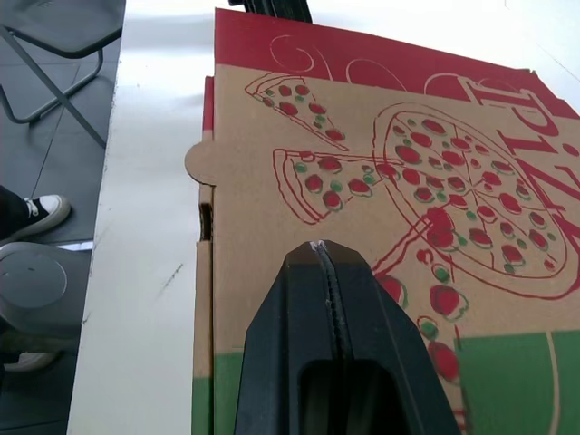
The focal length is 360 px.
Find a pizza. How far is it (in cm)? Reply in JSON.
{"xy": [458, 189], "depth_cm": 14.3}
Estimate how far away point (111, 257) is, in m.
0.212
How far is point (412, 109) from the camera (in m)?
0.170
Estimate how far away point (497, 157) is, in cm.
16.5
